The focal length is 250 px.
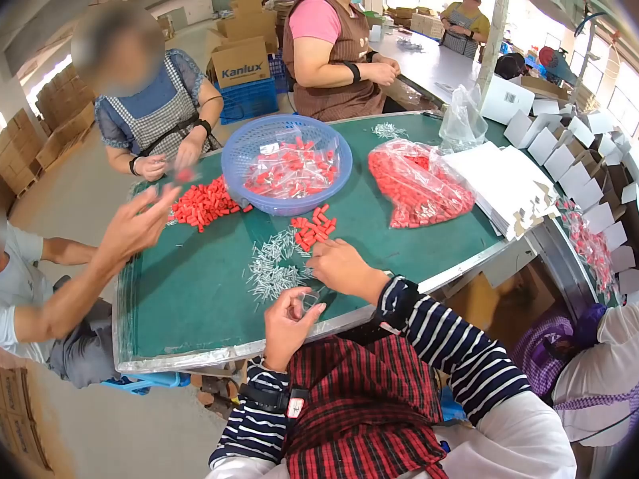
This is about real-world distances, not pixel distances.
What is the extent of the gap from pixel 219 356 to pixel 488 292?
1404 millimetres

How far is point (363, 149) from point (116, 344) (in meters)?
0.816

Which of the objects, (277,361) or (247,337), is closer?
(277,361)

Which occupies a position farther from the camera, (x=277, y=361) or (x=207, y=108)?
(x=207, y=108)

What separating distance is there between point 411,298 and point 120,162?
0.986 metres

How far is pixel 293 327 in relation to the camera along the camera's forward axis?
1.149 feet

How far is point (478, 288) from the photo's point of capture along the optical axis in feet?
3.778

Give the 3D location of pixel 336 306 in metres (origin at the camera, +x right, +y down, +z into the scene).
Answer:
(0.032, 0.122, 0.431)

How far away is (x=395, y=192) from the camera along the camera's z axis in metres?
0.530

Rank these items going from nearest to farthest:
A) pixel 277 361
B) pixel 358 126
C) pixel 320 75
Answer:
pixel 277 361
pixel 320 75
pixel 358 126

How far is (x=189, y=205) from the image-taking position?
1.743 feet

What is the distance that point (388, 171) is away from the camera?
0.562m

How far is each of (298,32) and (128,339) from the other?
969 mm

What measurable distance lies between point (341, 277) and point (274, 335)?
13.6cm

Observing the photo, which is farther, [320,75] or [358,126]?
[358,126]

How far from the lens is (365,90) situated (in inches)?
32.70

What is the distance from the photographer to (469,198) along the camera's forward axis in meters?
0.515

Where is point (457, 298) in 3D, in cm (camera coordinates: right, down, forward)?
(72.9, 31.6, 112.7)

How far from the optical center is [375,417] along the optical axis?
0.329 metres

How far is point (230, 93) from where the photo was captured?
1.598 m

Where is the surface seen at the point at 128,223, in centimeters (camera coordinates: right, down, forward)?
(-26.7, -1.9, 26.8)

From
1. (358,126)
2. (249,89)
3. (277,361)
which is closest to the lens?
(277,361)

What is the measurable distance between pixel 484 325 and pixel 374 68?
4.418 ft
